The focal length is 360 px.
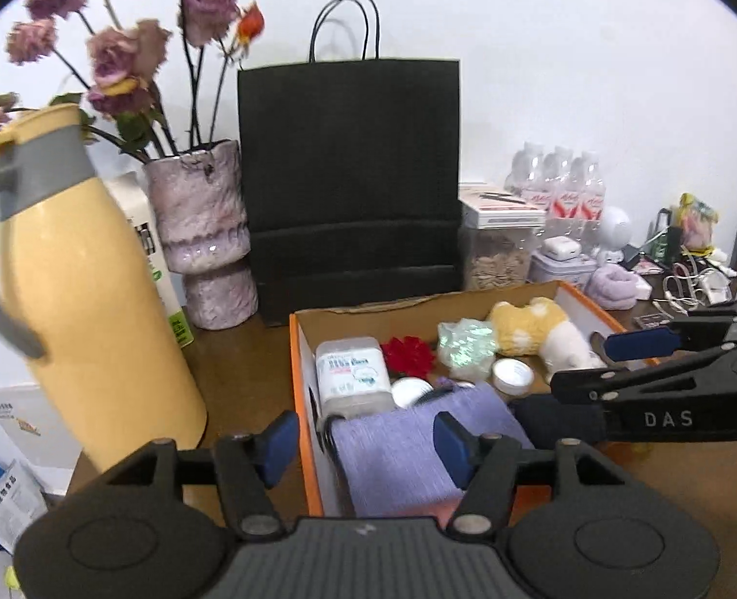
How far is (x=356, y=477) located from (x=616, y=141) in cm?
69.2

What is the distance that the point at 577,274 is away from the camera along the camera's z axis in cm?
47.7

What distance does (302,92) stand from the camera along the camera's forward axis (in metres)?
0.346

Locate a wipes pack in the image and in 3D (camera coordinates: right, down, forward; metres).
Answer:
(352,370), at (-0.014, 0.063, 0.317)

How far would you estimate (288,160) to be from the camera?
379 millimetres

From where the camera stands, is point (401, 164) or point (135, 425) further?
point (401, 164)

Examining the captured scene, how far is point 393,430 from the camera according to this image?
266 millimetres

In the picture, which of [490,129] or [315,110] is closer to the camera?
[315,110]

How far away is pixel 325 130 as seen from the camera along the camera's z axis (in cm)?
36.9

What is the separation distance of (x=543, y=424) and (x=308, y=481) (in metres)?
0.188

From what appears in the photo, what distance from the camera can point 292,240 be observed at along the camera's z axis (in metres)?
0.423

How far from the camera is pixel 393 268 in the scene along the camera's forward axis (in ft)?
1.501

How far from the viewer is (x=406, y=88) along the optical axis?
1.154ft

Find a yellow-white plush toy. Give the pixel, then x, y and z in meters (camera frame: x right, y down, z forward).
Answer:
[536, 328], at (0.182, 0.028, 0.361)

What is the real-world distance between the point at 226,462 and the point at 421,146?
387 millimetres

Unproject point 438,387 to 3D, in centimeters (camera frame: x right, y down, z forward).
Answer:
(6.4, 7.9, 31.9)

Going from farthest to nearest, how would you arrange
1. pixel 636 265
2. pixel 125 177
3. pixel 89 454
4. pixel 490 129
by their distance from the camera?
pixel 636 265 > pixel 490 129 > pixel 125 177 > pixel 89 454

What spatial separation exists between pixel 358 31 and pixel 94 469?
0.610m

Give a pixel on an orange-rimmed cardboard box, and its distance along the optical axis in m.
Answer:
(301, 395), 0.253 m

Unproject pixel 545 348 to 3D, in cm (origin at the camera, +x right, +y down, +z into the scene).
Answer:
(19.0, 5.0, 35.1)

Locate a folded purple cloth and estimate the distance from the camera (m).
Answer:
[391,448], 0.251 m

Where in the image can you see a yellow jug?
(90, 313)

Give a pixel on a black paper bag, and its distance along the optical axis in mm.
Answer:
[352,177], 398 mm
